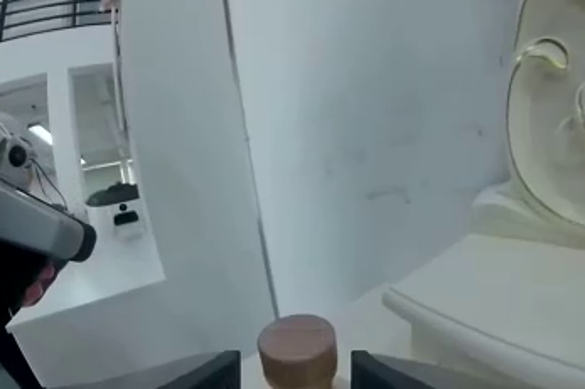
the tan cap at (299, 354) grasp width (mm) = 28
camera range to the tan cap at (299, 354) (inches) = 3.4
